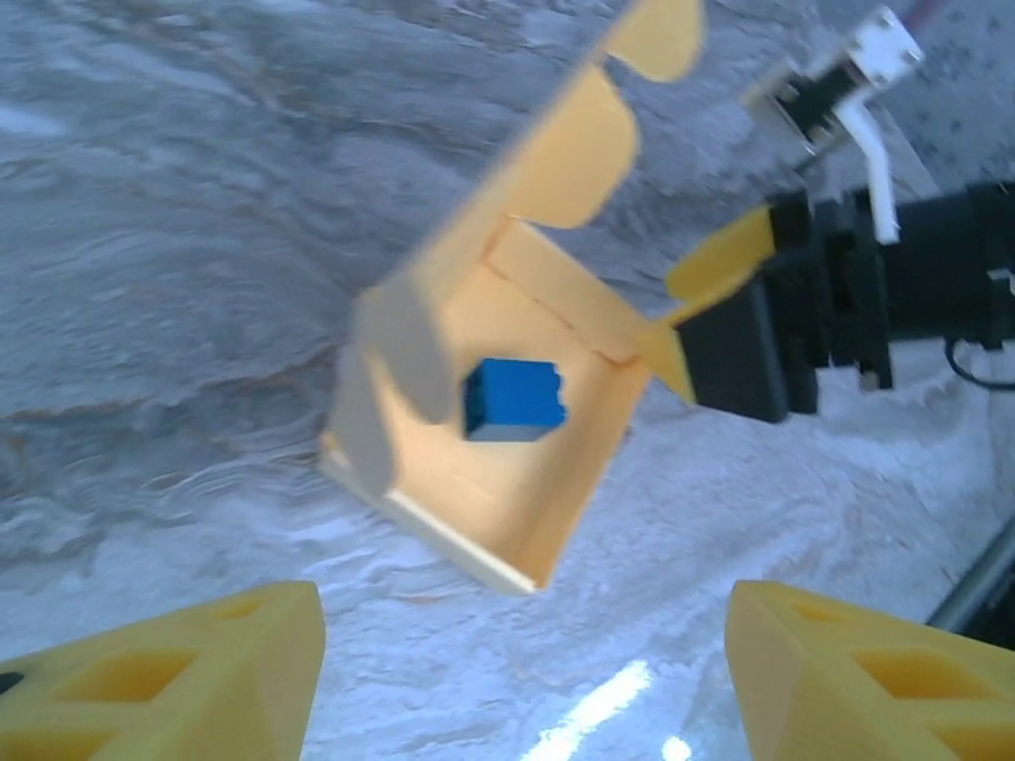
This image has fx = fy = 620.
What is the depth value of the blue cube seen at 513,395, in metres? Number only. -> 0.287
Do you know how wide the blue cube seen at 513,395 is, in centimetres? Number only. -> 4.6
